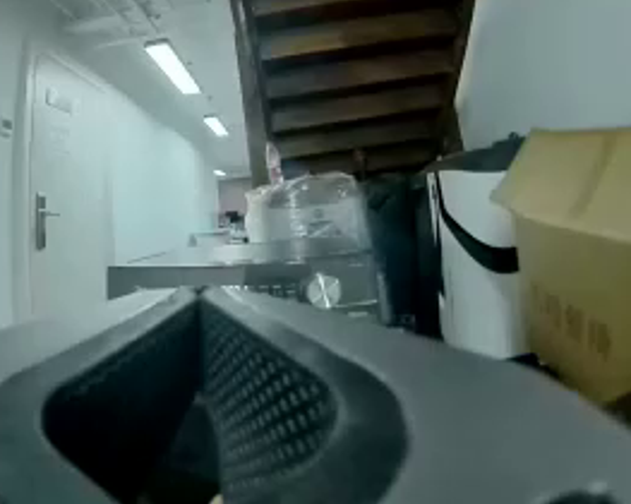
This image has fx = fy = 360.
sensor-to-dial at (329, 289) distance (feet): 2.4
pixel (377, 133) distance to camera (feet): 8.1
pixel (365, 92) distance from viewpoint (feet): 7.3
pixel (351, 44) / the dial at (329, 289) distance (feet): 5.0
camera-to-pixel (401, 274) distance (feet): 7.6
